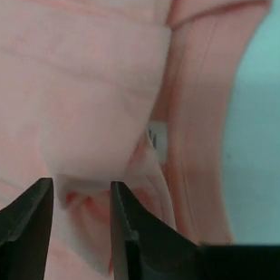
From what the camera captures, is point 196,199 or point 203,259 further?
point 196,199

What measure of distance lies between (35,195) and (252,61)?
0.12 m

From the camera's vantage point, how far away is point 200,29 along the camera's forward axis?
175 mm

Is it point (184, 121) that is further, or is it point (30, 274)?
point (184, 121)

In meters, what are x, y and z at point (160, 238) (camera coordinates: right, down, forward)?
(0.005, 0.024, 0.087)

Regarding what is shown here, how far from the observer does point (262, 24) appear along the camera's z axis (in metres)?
0.17

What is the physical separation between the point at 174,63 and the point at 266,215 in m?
0.10

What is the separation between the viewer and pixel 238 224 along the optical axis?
20.7 cm

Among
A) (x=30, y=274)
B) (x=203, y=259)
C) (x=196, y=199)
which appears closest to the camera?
(x=203, y=259)

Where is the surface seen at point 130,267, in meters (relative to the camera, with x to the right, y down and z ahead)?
(-0.002, 0.025, 0.069)

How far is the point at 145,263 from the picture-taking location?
6.3 centimetres

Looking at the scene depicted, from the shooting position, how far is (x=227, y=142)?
7.59 inches

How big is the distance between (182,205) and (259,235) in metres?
0.05

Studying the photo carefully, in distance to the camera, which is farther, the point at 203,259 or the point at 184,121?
the point at 184,121

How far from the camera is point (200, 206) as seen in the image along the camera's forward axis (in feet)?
0.68

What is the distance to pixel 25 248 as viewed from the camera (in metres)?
0.09

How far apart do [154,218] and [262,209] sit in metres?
0.12

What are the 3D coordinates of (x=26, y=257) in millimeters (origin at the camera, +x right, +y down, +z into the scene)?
(-31, 32, 92)

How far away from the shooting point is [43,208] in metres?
0.12

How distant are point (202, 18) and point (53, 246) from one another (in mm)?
158

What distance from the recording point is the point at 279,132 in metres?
0.19

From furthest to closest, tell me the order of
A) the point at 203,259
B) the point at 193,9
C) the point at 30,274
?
the point at 193,9 → the point at 30,274 → the point at 203,259
